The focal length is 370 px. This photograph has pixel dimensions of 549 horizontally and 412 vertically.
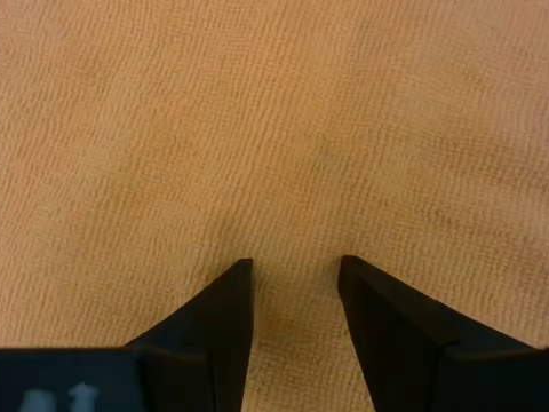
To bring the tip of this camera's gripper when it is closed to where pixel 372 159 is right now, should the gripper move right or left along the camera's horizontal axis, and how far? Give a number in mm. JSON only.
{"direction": "right", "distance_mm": 22}

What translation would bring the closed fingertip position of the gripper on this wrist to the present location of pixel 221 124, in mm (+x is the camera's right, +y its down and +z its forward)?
(-22, -45, 1)

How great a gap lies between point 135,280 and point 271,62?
77mm

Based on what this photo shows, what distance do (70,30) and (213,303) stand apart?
0.100m

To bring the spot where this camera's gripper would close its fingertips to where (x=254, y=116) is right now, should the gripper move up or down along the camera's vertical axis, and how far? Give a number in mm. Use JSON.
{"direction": "up", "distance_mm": 47}

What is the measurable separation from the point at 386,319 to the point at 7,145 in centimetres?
12.1

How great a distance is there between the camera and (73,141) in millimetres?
112

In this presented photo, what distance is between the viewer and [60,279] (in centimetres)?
11.0

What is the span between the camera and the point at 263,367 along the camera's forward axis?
0.106m

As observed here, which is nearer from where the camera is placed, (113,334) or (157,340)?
(157,340)

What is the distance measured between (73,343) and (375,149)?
10.7 cm

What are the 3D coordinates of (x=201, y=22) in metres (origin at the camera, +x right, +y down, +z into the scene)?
(-0.022, -0.056, 0.113)

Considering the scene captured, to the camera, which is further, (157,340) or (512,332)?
(512,332)

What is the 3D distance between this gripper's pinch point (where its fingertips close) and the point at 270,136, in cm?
4.1

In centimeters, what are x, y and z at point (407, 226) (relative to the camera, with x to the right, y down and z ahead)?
(3.8, 0.6, 10.7)

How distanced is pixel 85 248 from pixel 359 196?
0.274ft

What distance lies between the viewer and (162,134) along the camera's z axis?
11.1 centimetres

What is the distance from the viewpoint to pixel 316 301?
107mm

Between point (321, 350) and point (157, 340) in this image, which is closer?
point (157, 340)

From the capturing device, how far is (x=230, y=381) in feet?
0.230

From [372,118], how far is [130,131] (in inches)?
2.86

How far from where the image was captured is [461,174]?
10.7 cm

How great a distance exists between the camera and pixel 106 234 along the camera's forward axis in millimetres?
110

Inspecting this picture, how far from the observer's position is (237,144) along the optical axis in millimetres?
110

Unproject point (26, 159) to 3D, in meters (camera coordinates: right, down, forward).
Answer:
(-0.078, -0.015, 0.112)
